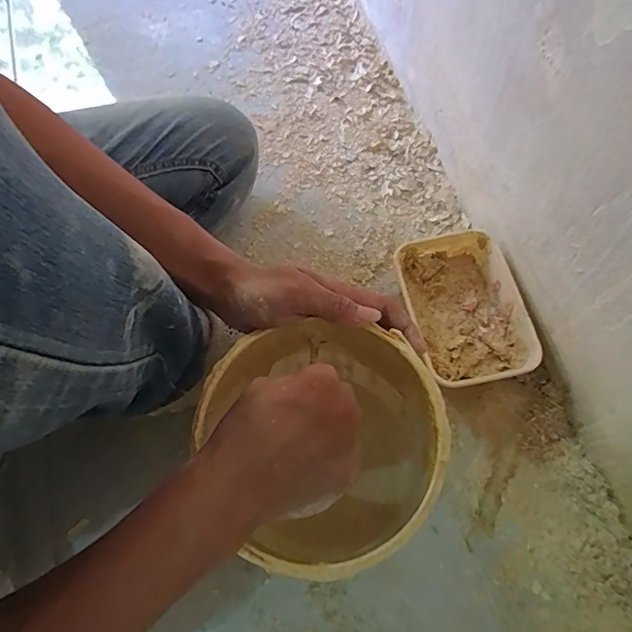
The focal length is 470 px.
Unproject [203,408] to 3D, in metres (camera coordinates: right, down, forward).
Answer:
(-0.082, 0.068, 0.341)

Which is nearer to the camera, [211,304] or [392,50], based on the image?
[211,304]

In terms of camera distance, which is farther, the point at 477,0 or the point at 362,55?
the point at 362,55

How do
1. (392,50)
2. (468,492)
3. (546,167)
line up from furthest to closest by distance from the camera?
(392,50)
(468,492)
(546,167)

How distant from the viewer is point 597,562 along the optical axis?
44.3 cm

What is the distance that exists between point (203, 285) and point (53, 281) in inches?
8.25

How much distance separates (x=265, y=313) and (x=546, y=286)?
0.981 ft

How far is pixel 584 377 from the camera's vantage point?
45.4 centimetres

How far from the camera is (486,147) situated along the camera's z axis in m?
0.51

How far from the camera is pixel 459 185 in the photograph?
1.964ft

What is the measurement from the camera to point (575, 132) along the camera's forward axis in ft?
1.24

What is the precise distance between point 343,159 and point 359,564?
0.53 metres

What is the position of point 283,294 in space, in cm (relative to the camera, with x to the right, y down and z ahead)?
(-2.4, -1.6, 34.5)

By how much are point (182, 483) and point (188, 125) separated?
37.3 cm

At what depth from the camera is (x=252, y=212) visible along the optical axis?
633mm

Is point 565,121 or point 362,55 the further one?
point 362,55

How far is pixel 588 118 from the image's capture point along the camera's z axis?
0.36 meters

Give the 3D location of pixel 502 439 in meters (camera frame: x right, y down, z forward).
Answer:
(0.199, 0.131, 0.499)

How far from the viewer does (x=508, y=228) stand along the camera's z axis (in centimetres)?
51.2

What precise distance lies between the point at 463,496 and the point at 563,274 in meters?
0.24

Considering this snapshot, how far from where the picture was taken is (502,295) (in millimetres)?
527

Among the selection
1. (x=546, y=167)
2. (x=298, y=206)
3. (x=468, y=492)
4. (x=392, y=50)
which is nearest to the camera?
(x=546, y=167)

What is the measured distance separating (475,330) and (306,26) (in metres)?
0.59
